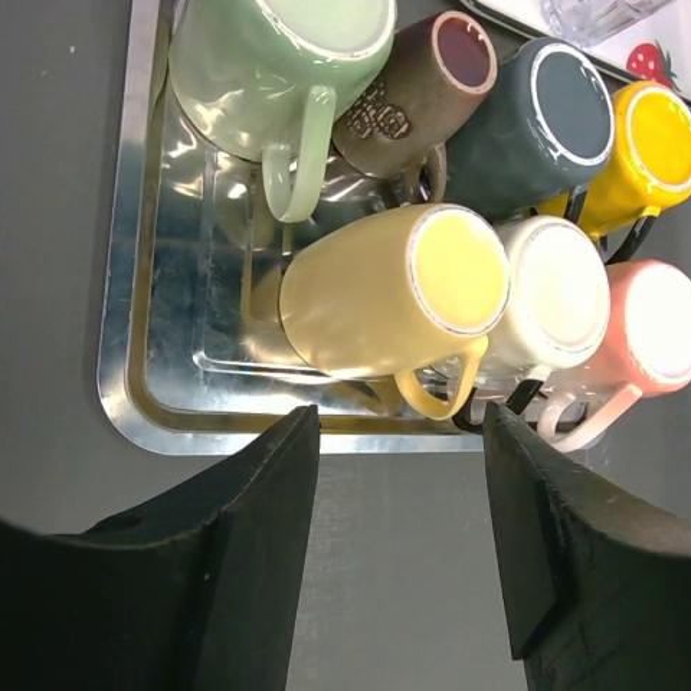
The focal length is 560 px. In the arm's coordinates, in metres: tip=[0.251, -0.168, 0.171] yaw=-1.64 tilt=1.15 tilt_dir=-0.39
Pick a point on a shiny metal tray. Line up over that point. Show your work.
Shiny metal tray: at (123, 346)
Where the gripper would land: (227, 431)
Offset right in the image ≈ -0.051 m
Offset up in the image ≈ 0.037 m
Image right, in the arm's axes = (cos(yaw), sin(yaw)) = (cos(-1.64), sin(-1.64)) = (-0.069, -0.998)
Image up, in the arm's axes = (-sin(yaw), cos(yaw)) = (0.998, -0.069)
Move = offset right × image right + offset up × image up = -0.051 × (-0.069, -0.998) + 0.037 × (0.998, -0.069) = (0.040, 0.048) m
Goal = tip + move = (0.251, -0.168) + (0.040, 0.048) = (0.291, -0.120) m
Length of the move = √(0.040² + 0.048²) = 0.062 m
Lined up before the move (within 0.02 m)? 0.062 ≥ 0.02, so no
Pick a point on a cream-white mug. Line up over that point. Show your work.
Cream-white mug: at (554, 295)
Where the gripper would land: (227, 431)
Offset right in the image ≈ 0.142 m
Offset up in the image ≈ 0.069 m
Image right, in the arm's axes = (cos(yaw), sin(yaw)) = (cos(-1.64), sin(-1.64)) = (-0.069, -0.998)
Image up, in the arm's axes = (-sin(yaw), cos(yaw)) = (0.998, -0.069)
Move = offset right × image right + offset up × image up = 0.142 × (-0.069, -0.998) + 0.069 × (0.998, -0.069) = (0.059, -0.146) m
Goal = tip + move = (0.251, -0.168) + (0.059, -0.146) = (0.310, -0.314) m
Length of the move = √(0.059² + (-0.146)²) = 0.157 m
Lined up before the move (within 0.02 m)? 0.157 ≥ 0.02, so no
